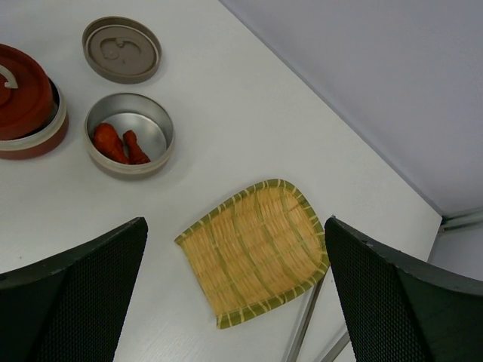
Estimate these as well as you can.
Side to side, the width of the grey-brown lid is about 11.5 centimeters.
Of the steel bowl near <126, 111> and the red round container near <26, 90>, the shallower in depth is the red round container.
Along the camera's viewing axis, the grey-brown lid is 46.9 centimeters out.
